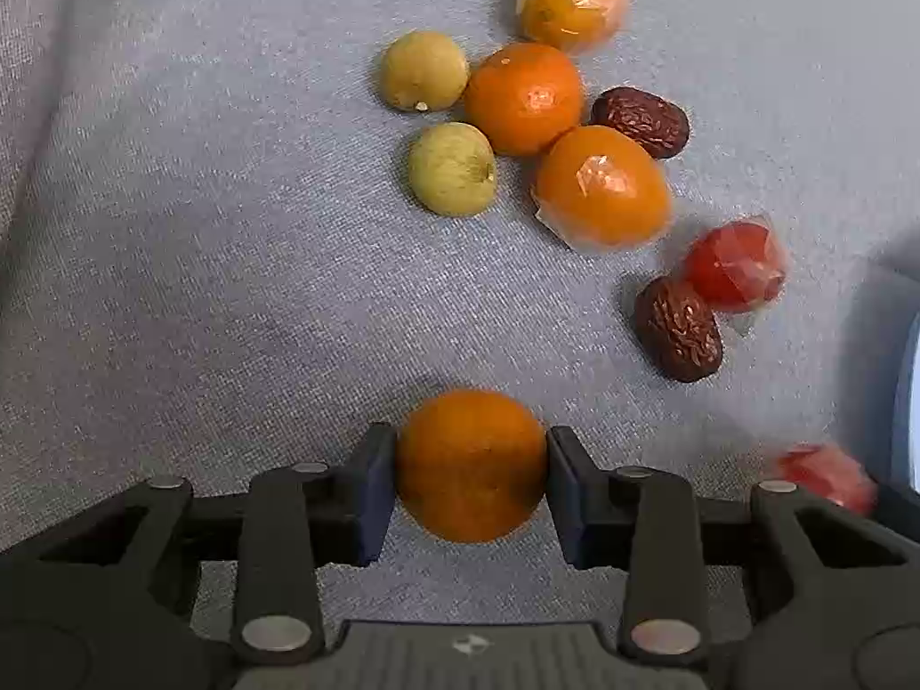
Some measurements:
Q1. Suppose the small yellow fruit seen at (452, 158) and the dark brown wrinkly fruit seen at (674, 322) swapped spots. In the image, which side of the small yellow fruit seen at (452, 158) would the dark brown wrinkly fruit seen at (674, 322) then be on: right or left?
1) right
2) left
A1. 2

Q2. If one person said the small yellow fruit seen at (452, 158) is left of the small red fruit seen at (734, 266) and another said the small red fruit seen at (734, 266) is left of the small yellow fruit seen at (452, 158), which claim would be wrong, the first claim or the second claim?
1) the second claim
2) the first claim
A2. 1

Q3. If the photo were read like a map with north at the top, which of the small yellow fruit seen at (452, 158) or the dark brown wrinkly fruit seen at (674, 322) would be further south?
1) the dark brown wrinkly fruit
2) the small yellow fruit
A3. 1

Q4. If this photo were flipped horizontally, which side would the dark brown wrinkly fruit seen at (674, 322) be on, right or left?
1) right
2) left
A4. 2

